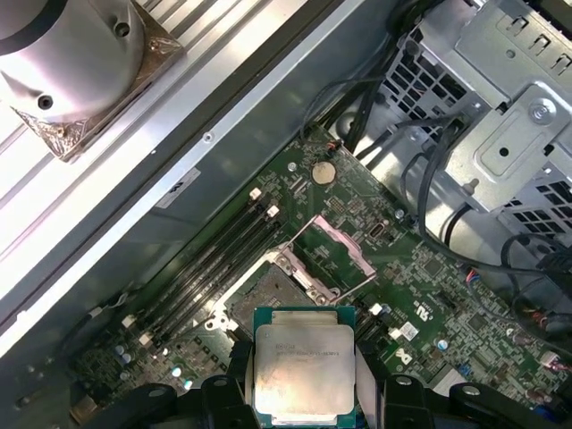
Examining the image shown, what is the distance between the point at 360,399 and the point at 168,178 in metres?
0.121

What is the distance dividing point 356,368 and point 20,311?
150 millimetres

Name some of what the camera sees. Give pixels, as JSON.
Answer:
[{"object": "cpu cover", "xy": [341, 252]}]

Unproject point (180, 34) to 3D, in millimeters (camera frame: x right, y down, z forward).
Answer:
(-100, -179, 341)

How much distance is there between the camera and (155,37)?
1.085ft

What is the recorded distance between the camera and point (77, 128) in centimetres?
32.6

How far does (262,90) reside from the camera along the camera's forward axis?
6.40 inches

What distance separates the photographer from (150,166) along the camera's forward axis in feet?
0.522

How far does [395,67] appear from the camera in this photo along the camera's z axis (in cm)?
27.6

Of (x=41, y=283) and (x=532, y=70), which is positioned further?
(x=532, y=70)

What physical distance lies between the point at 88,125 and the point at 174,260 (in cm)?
15.2

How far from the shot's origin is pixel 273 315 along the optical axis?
15.5 cm

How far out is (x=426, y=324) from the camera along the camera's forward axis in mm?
297

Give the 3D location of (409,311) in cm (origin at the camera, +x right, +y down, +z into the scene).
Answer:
(10.6, 7.9, 29.9)

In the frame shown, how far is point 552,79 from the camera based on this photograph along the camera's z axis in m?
0.225

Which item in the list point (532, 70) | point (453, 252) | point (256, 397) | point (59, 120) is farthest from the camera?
point (59, 120)

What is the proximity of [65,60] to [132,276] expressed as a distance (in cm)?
17.4

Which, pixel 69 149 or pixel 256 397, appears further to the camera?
pixel 69 149
